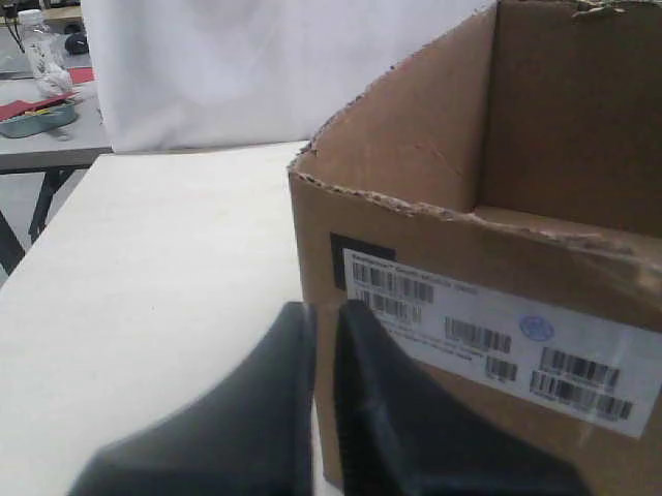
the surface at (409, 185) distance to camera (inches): 13.3
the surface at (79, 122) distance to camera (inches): 30.5
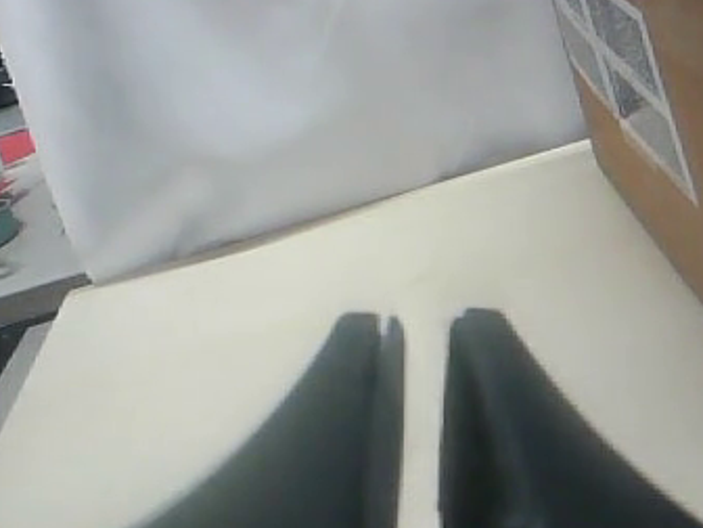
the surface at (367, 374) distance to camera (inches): 3.9
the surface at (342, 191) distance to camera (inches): 27.9
